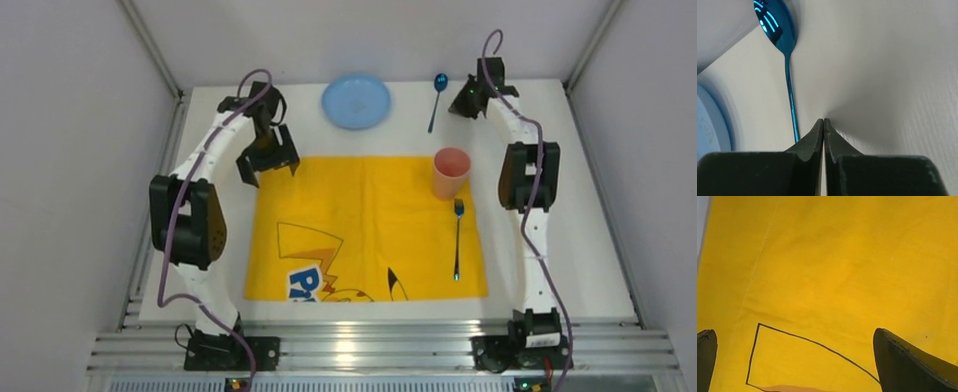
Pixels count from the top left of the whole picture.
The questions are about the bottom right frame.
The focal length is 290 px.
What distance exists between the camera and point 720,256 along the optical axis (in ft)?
0.71

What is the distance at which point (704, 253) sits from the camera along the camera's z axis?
21.3cm

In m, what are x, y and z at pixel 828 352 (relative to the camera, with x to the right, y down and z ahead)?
(0.001, 0.057, 0.285)

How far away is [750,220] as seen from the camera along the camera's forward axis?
20.3 centimetres

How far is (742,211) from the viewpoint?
198mm

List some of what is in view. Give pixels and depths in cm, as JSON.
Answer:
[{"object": "placemat", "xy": [863, 252], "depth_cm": 22.7}]

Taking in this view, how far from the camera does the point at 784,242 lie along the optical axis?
0.706 feet

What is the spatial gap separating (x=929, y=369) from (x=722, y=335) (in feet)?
0.69

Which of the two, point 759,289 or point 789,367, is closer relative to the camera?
point 759,289

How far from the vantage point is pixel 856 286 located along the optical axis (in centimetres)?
24.4

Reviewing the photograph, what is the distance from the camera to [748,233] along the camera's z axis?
0.681 ft

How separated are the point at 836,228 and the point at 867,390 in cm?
19.0

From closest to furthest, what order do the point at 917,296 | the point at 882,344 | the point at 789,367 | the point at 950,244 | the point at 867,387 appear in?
the point at 882,344, the point at 950,244, the point at 917,296, the point at 789,367, the point at 867,387

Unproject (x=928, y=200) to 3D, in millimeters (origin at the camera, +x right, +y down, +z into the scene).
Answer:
(68, -64, 210)

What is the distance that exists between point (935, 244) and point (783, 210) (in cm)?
11.6

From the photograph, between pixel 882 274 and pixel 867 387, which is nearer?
pixel 882 274

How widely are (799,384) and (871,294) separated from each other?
0.13 metres

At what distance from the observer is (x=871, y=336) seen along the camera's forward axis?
278 millimetres
